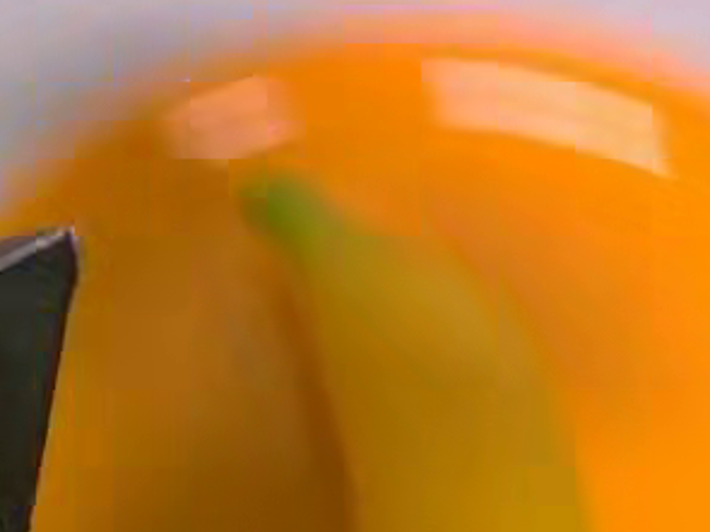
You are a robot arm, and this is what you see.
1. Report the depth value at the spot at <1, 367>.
Approximately 3.0 in
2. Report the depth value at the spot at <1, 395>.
Approximately 3.0 in
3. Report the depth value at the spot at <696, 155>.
Approximately 7.5 in
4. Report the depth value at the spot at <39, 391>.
Approximately 3.4 in
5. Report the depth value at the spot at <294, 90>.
Approximately 7.3 in
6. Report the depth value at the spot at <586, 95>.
Approximately 7.6 in
